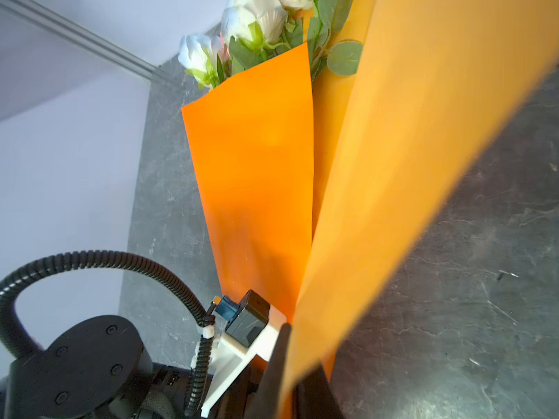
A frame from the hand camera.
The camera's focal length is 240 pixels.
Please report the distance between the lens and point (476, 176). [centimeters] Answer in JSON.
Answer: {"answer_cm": 16.8}
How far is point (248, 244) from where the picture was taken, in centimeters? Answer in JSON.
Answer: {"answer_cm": 28.1}
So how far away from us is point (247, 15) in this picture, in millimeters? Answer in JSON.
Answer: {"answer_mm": 257}
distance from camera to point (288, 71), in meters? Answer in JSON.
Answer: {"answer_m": 0.236}
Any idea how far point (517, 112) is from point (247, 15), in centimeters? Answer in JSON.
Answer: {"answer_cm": 26.7}
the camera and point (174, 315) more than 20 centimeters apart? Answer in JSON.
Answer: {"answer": true}
